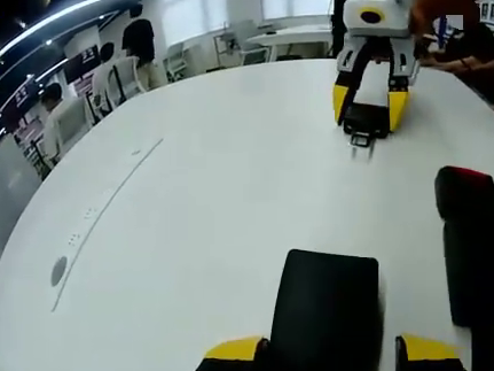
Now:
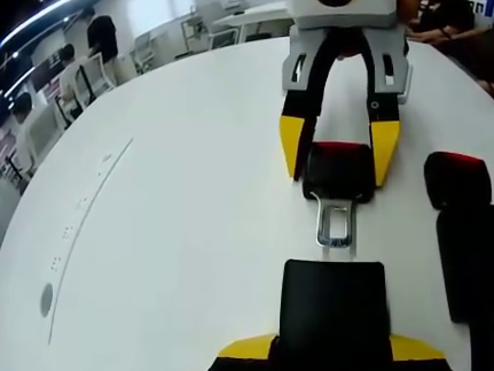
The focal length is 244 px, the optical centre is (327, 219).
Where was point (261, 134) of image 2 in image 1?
[286, 145]
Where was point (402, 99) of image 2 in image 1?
moved
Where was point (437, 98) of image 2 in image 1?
[454, 122]
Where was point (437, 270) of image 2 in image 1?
[442, 276]
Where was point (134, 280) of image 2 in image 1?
[151, 263]
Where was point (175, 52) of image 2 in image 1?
[207, 65]
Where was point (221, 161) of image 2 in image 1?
[247, 165]
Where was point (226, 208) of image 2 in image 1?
[247, 206]
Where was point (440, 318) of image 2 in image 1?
[443, 322]
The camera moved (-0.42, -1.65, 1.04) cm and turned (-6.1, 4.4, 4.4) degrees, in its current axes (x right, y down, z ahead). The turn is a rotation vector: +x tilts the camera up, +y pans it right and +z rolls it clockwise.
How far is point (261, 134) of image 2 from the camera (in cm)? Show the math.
Match in image 1: (286, 145)
Lens distortion: too large to triangulate
Depth by eye: about 22.9 cm
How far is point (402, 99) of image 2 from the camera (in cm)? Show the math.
Match in image 1: it moved, so can't triangulate
Depth by eye: about 15.8 cm
